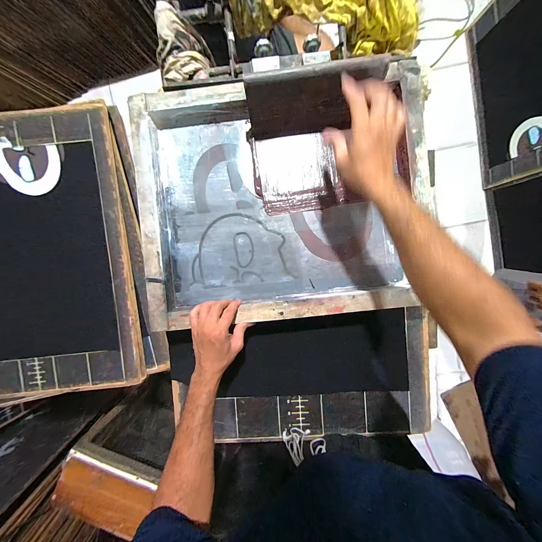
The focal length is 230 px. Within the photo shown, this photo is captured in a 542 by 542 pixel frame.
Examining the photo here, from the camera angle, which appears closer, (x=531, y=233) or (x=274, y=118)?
(x=274, y=118)

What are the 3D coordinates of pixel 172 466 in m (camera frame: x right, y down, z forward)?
(-0.148, 0.293, 0.346)

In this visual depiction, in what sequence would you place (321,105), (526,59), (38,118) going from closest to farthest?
(321,105), (38,118), (526,59)

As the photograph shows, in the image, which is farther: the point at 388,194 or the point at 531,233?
the point at 531,233

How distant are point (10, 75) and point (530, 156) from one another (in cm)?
237.4

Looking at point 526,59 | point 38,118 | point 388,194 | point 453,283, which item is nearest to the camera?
point 453,283

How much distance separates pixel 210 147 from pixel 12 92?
146.8cm

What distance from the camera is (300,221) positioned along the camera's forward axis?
49.2cm

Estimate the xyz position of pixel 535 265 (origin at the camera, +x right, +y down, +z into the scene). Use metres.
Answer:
(1.201, -0.023, 1.049)

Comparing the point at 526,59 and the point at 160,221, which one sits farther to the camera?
the point at 526,59

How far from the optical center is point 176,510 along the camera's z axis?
1.016 ft

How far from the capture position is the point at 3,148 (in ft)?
2.12

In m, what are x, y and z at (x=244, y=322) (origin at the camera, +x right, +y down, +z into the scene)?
(-0.053, 0.105, 0.470)

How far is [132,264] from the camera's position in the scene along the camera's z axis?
67.4 cm

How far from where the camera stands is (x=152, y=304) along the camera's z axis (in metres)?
0.47

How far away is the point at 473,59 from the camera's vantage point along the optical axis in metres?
1.14

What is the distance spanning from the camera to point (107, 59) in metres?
1.18

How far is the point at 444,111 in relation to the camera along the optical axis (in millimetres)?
1292

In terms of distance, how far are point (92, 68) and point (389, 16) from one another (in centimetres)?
149.6

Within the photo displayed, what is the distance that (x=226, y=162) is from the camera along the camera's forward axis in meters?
0.50

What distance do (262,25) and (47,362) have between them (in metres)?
1.03

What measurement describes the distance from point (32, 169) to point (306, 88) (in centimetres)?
77.8

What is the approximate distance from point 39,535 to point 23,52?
1973 mm
